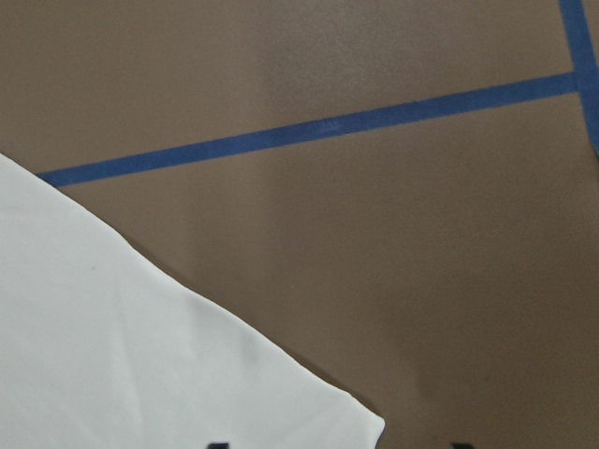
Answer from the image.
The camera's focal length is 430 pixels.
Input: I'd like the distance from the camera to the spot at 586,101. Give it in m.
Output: about 0.199 metres
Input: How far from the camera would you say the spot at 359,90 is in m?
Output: about 0.218 metres
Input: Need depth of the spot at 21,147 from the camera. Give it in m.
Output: about 0.250 metres
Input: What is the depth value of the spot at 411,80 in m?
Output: about 0.214 metres
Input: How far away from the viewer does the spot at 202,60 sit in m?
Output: about 0.236 metres
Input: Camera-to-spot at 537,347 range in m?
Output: about 0.191 metres
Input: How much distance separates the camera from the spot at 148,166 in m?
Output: about 0.235 metres
